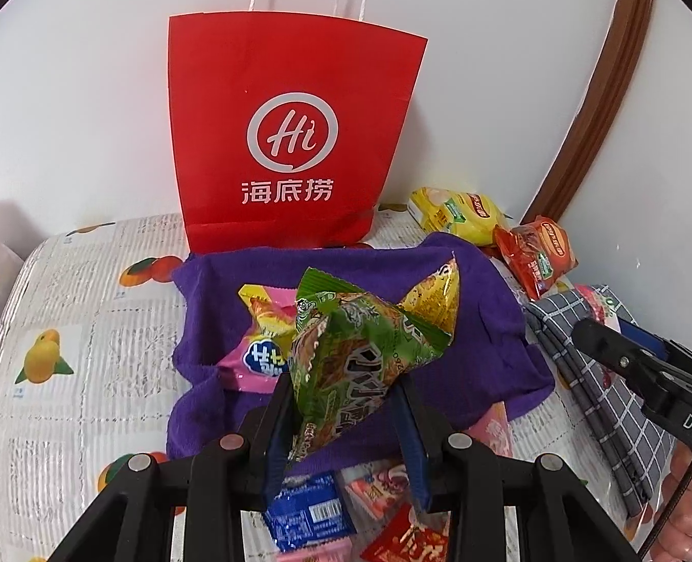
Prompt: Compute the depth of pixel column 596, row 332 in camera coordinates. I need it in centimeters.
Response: around 12 centimeters

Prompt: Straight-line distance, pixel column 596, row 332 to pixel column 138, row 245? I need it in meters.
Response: around 0.46 meters

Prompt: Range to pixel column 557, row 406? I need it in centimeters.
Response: around 28 centimeters

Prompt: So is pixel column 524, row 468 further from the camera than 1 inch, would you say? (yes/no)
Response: yes

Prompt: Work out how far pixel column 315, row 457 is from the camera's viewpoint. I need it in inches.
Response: around 7 inches

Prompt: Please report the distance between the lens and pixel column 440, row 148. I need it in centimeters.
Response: around 46 centimeters

